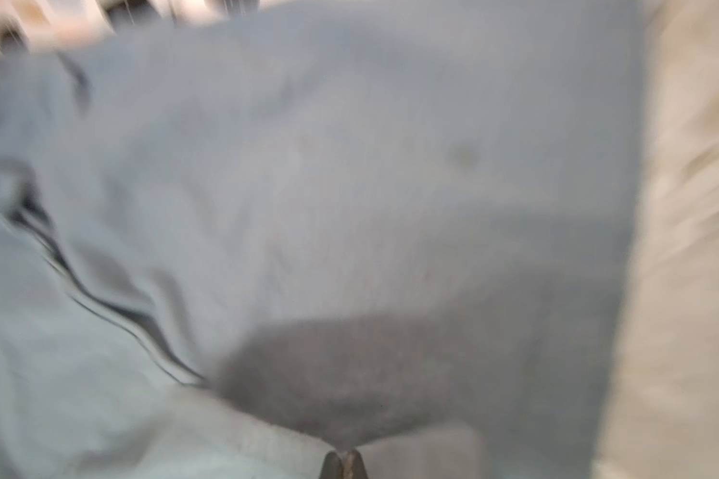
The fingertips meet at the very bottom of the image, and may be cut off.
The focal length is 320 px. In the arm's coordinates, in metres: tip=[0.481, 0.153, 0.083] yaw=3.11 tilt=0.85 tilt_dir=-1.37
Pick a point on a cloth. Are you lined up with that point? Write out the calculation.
Cloth: pixel (271, 233)
Going straight down, the gripper lands at: (372, 447)
Error right in the picture ≈ -0.054 m
Error up in the picture ≈ 0.105 m
Picture right, in the arm's axes = (cos(yaw), sin(yaw)) = (cos(3.11), sin(3.11)) = (-1.000, 0.032)
Picture up, in the arm's axes = (-sin(yaw), cos(yaw)) = (-0.032, -1.000)
Move = error right · picture right + error up · picture up = -0.054 · (-1.000, 0.032) + 0.105 · (-0.032, -1.000) = (0.051, -0.107) m
New position = tip + move = (0.481, 0.153) + (0.051, -0.107) = (0.532, 0.046) m
Length of the move = √(0.051² + (-0.107)²) = 0.119 m
Lined up (within 0.02 m)? 0.119 ≥ 0.02, so no
